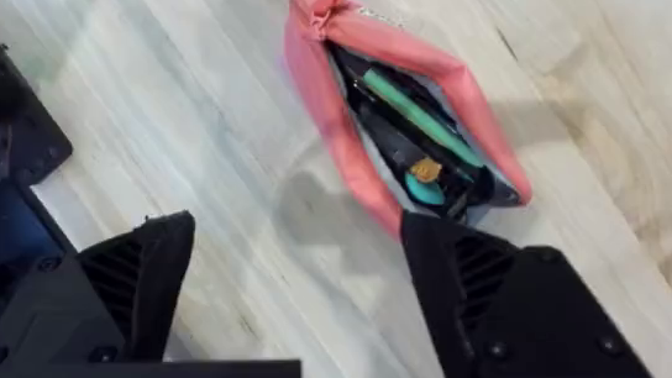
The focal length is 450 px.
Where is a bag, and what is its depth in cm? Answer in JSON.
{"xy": [365, 100], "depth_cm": 35.9}
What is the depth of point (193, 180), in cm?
43.6
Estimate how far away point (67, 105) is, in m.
0.449
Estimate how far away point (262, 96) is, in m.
0.407
